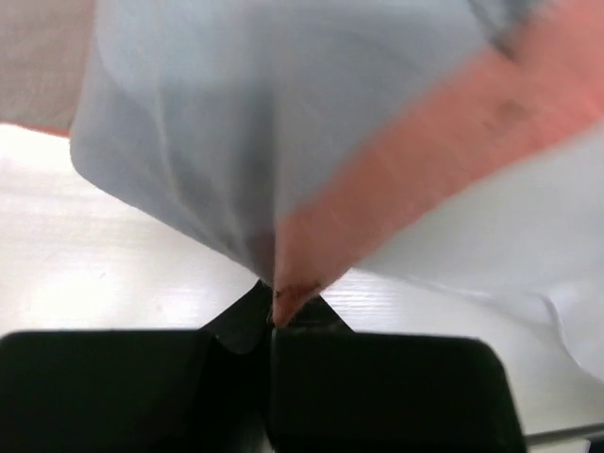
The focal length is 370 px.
- the pillowcase at pixel (396,142) ↔ the spot at pixel (392,288) distance: 10.7 centimeters
- closer to viewer the spot at pixel (368,256) vs the spot at pixel (242,94): the spot at pixel (242,94)
- the spot at pixel (368,256) ↔ the spot at pixel (183,249) distance: 12.3 centimeters
- the pillowcase at pixel (396,142) camera range: 23.0 centimeters
- the spot at pixel (344,199) or the spot at pixel (392,288) in front: the spot at pixel (344,199)
